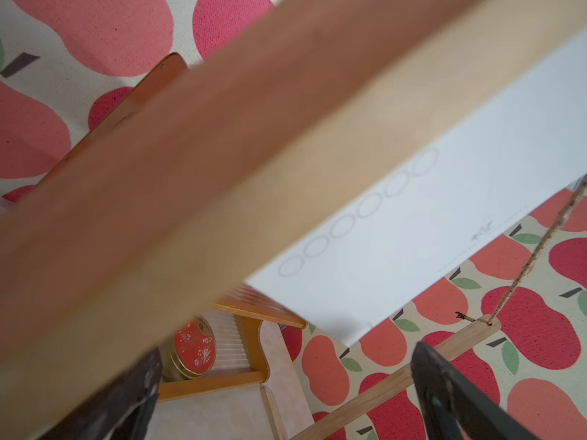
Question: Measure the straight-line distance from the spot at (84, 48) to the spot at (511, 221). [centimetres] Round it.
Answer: 44 cm

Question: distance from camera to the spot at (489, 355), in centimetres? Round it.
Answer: 64 cm

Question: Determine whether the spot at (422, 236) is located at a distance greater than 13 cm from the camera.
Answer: No

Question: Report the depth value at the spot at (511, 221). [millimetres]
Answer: 115 mm

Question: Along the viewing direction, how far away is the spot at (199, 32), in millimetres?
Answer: 331 mm

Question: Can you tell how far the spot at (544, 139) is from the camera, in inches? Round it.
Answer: 3 in

